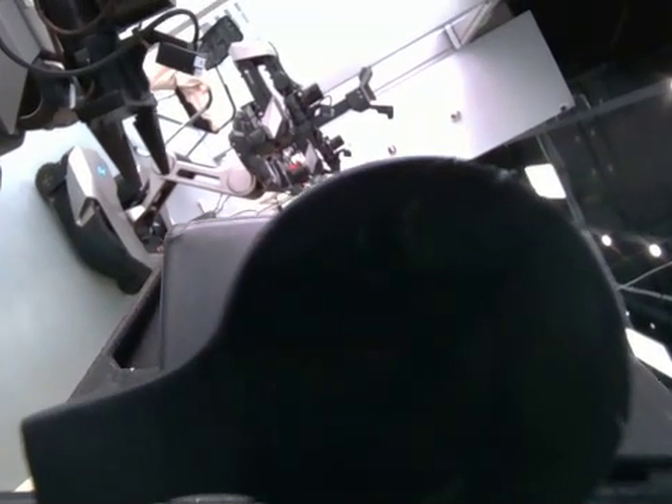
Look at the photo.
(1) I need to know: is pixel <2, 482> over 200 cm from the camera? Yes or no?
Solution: No.
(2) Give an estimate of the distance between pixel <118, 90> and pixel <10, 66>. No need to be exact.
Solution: Roughly 11 cm in a straight line.
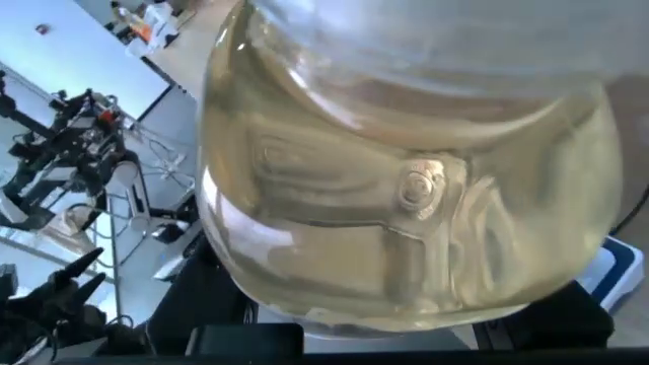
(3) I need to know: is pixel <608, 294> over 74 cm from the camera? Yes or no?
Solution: No.
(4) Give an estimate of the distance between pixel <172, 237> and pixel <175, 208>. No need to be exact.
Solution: Roughly 18 cm in a straight line.
